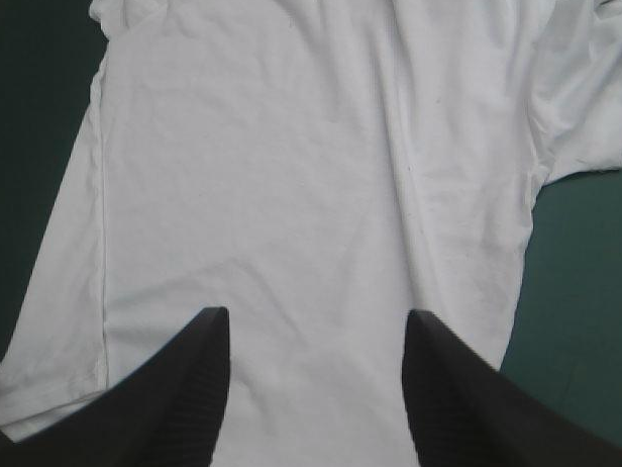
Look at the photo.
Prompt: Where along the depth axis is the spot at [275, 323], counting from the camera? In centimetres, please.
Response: About 39.4 cm

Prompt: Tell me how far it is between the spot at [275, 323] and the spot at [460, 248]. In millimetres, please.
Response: About 153 mm

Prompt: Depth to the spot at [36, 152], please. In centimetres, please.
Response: About 53.1 cm

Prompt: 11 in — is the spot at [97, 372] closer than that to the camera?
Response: No

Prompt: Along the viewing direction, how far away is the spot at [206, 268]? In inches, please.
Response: About 16.8 in

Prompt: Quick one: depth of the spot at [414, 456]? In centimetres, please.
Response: About 34.5 cm

